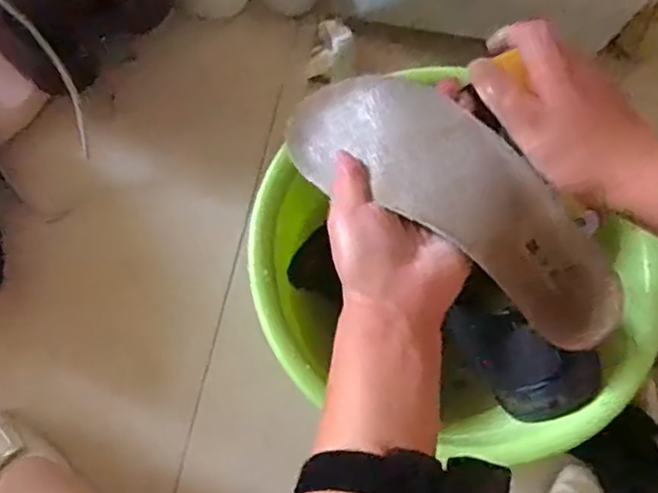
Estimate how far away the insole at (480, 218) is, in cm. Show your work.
Endpoints: (296, 106), (619, 319)
Actual size ≈ 24.5 cm
Apparent size = sqrt((619 - 296)^2 + (319 - 106)^2) = 387 px
Focal length ≈ 610 px
Distance = focal length * actual size / apparent size = 610 * 24.5 / 387 = 38.6 cm
